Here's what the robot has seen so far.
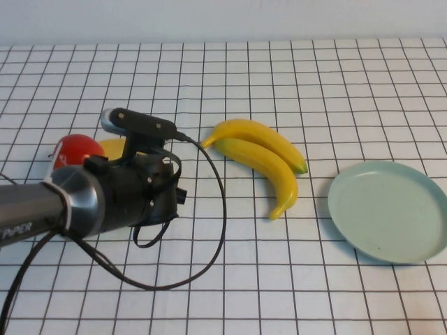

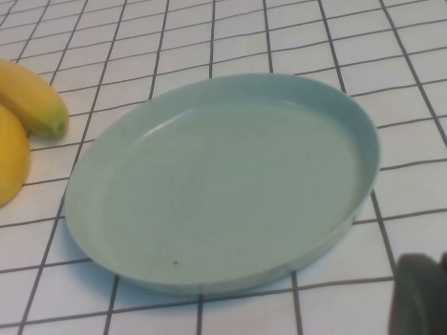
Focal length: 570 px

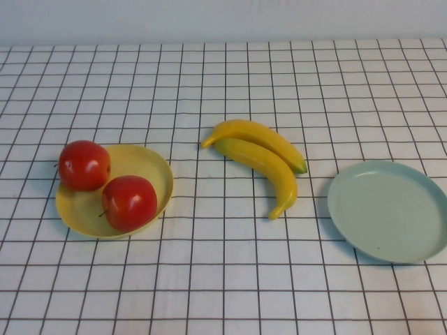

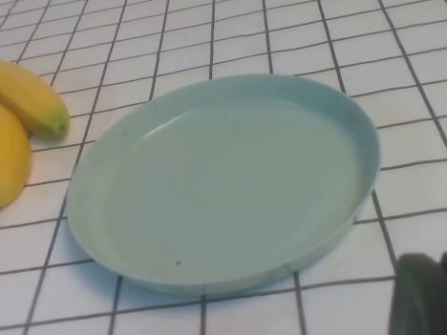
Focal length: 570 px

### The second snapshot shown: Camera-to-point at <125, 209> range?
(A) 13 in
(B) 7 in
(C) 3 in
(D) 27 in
(A)

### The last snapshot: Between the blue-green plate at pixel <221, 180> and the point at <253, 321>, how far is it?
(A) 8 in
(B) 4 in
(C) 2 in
(B)

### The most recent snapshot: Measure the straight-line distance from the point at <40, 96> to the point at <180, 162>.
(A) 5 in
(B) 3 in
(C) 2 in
(A)

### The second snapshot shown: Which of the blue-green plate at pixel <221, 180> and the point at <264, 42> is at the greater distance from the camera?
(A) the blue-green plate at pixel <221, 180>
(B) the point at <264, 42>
(B)

